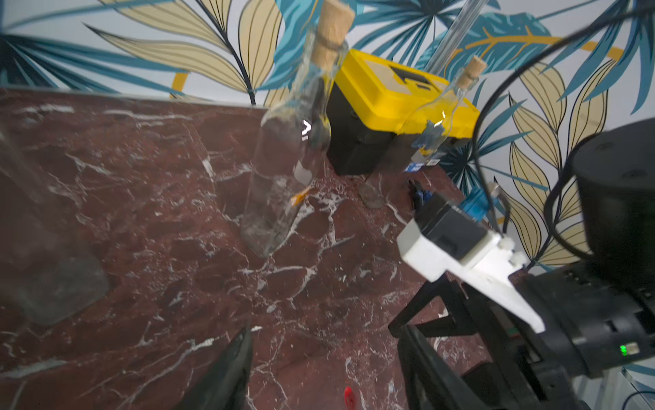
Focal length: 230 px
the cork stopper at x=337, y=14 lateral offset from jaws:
0.007 m to the right
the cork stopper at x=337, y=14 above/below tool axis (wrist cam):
0.122 m up
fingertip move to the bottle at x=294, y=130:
0.027 m to the left / 0.053 m up / 0.135 m forward
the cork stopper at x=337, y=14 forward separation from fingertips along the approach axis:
0.116 m
